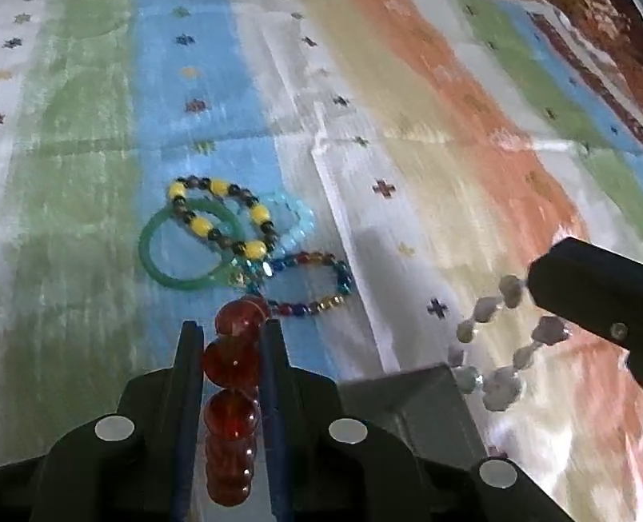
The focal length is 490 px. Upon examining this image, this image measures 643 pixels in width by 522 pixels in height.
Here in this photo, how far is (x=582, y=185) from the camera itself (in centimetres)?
50.4

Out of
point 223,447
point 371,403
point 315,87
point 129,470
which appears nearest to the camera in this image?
point 129,470

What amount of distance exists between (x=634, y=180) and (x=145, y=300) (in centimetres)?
60.8

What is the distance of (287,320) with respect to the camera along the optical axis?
0.318 m

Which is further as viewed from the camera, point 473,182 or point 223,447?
point 473,182

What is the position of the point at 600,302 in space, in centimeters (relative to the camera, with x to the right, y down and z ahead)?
(8.3, 1.4, 12.8)

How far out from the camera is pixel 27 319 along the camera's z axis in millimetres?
260

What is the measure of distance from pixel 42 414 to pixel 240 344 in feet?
0.596

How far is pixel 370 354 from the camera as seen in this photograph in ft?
1.042

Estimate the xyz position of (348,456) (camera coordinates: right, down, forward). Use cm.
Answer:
(0.5, 3.1, 7.4)

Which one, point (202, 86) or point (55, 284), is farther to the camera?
point (202, 86)

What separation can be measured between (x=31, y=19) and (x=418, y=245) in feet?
1.570

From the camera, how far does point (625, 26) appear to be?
90.8 centimetres

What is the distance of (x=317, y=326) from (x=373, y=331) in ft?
0.128

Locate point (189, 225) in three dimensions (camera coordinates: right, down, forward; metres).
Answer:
(-0.092, -0.024, 0.332)

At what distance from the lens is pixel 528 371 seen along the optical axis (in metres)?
0.338

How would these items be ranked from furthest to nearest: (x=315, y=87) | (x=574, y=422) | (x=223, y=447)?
(x=315, y=87), (x=574, y=422), (x=223, y=447)

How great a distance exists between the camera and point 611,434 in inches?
12.71

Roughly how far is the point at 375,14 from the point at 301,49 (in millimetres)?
183

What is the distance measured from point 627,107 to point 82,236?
86.1 centimetres

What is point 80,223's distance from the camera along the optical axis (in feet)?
1.039

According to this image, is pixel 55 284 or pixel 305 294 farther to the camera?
pixel 305 294

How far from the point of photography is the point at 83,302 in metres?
0.282
